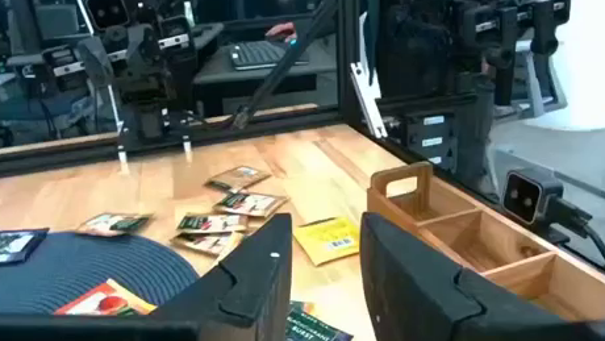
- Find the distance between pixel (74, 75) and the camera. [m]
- about 0.529 m
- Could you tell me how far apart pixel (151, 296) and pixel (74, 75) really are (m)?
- about 0.320 m
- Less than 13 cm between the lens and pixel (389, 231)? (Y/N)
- Y
